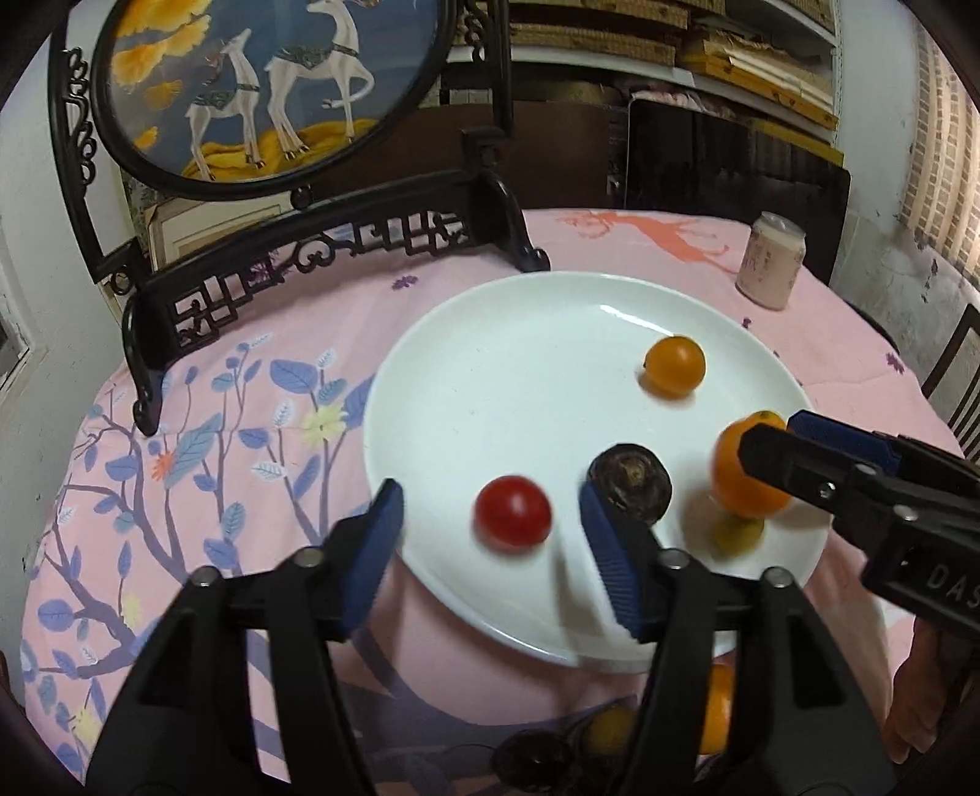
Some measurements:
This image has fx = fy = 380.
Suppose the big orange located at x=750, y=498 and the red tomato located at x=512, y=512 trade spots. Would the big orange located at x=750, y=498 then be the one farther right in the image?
no
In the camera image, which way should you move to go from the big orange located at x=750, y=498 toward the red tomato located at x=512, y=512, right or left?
left
